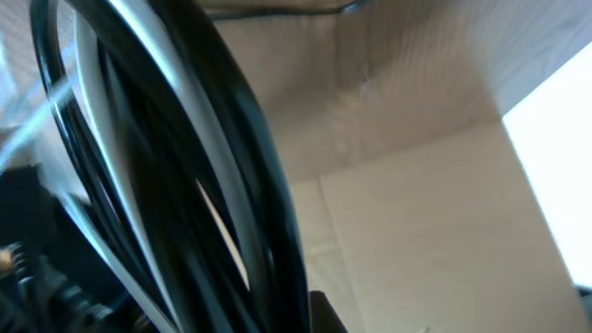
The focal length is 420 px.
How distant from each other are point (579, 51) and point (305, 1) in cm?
48.4

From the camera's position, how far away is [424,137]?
0.86m

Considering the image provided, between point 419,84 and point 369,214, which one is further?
point 369,214

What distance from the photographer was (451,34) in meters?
0.38

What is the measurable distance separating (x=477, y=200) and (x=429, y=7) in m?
0.64

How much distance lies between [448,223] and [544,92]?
31.5 cm

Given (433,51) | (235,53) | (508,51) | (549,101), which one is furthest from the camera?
(549,101)

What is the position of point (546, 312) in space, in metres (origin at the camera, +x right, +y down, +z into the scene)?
(0.481, 0.282, 0.815)

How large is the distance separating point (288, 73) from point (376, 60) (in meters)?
0.09

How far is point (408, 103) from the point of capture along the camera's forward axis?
56.7 cm

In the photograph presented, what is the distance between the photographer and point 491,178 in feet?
2.85

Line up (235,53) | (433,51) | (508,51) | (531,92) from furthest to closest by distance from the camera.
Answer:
(531,92) > (508,51) > (433,51) > (235,53)

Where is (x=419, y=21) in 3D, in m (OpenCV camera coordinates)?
(0.099, -0.117, 0.341)

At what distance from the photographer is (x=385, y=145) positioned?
2.693ft

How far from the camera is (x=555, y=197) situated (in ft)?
2.53

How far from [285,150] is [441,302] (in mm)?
486

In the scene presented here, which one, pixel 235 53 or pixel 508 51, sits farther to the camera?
pixel 508 51

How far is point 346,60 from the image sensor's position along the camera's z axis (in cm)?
37.1

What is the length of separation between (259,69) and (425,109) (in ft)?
1.22

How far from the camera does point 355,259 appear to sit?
89.5 centimetres

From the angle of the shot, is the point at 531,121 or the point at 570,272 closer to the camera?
the point at 531,121

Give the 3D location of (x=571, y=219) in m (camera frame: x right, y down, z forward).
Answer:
(0.482, 0.093, 0.741)

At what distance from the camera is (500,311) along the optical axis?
2.729 feet
